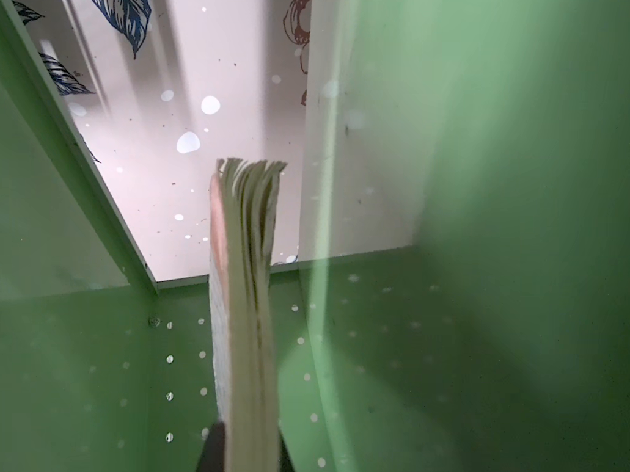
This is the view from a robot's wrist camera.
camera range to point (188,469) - 32.0 cm
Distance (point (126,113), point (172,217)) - 18.2 cm
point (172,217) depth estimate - 59.4 cm
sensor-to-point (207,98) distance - 45.8 cm
